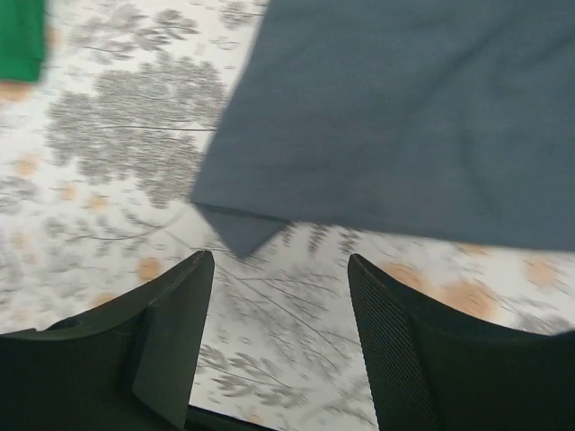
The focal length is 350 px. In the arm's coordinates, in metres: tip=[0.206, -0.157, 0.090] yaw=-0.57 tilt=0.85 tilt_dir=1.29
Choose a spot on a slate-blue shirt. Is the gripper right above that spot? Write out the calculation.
Slate-blue shirt: pixel (404, 117)
Where the gripper would land: (317, 238)
Error right in the picture ~ 0.051 m
Error up in the picture ~ 0.073 m
Picture right, in the arm's axes = (cos(yaw), sin(yaw)) = (cos(-0.57), sin(-0.57)) = (0.842, -0.540)
Picture up, in the arm's axes = (-sin(yaw), cos(yaw)) = (0.540, 0.842)
Move = error right * picture right + error up * picture up = 0.051 * (0.842, -0.540) + 0.073 * (0.540, 0.842) = (0.082, 0.034) m
Target = tip + move = (0.206, -0.157) + (0.082, 0.034) = (0.288, -0.123) m
Length of the move = sqrt(0.082**2 + 0.034**2) = 0.089 m
Lined up (within 0.02 m)? 0.089 >= 0.02, so no
